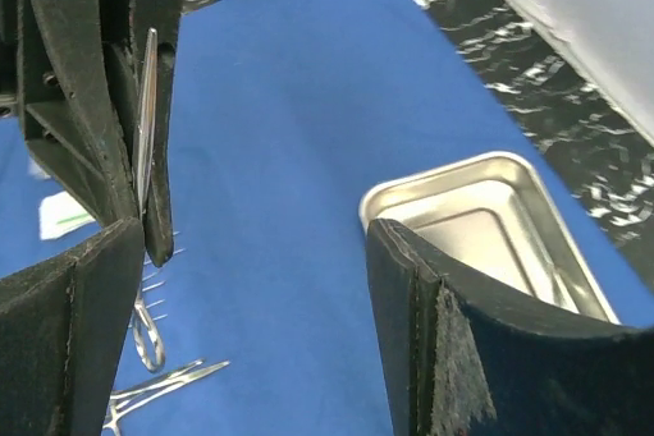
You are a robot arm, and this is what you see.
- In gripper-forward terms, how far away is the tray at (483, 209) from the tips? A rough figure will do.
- approx. 0.19 m
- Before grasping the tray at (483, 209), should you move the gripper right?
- yep
